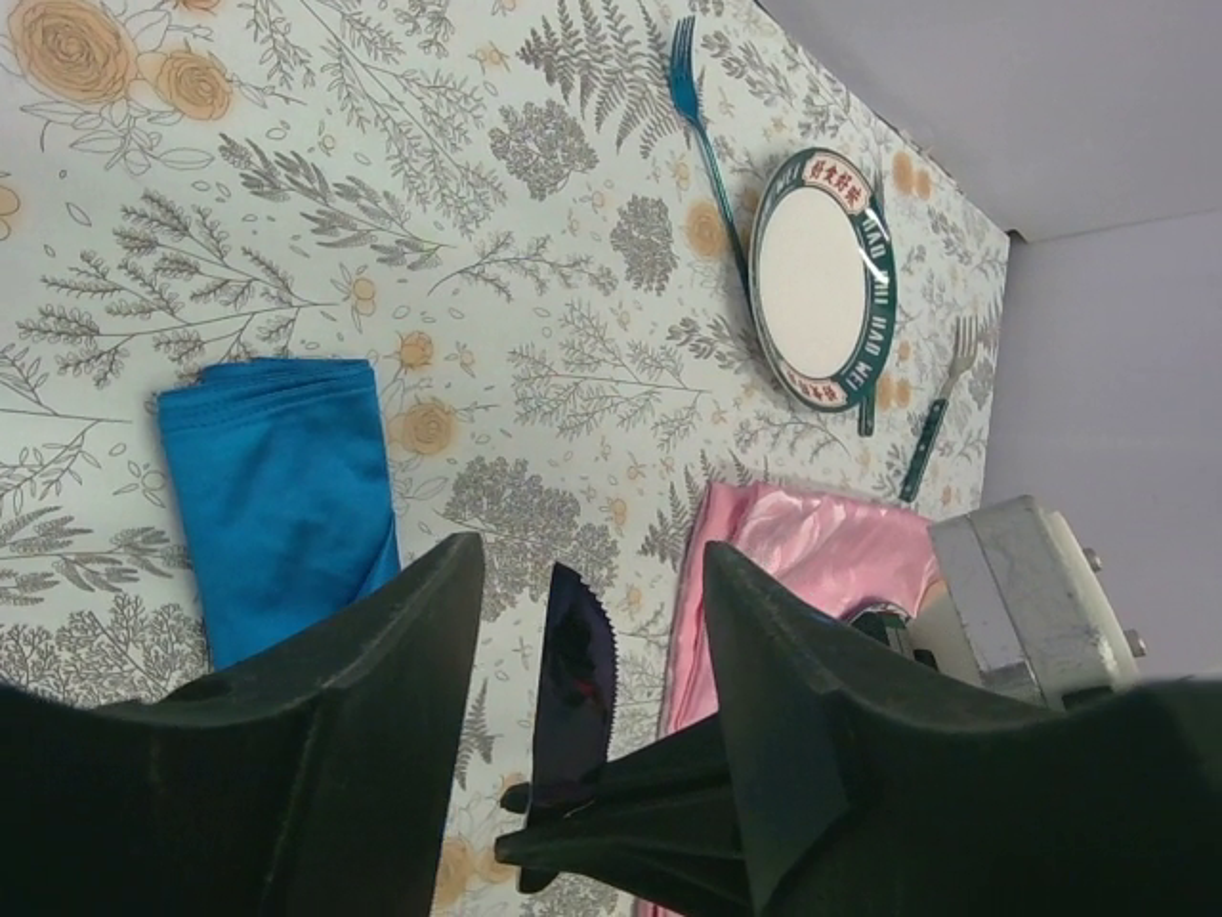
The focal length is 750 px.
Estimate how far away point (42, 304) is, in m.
0.276
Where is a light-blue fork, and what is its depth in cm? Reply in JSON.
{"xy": [684, 96], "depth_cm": 49.1}
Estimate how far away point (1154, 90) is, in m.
0.589
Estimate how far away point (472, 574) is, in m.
0.139
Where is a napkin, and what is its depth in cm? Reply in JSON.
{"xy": [273, 444], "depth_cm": 31.8}
